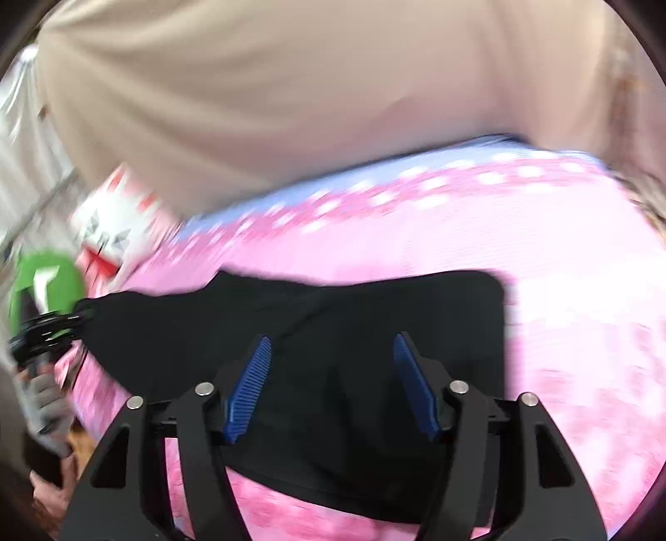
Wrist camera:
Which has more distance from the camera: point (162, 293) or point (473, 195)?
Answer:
point (162, 293)
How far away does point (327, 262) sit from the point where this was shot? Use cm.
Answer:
34.6
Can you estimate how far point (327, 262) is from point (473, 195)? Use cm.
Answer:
24.8
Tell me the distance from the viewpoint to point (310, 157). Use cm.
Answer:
51.3
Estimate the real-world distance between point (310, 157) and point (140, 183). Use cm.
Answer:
62.7
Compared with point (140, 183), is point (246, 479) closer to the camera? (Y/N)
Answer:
Y.
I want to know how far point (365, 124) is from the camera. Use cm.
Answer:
42.6
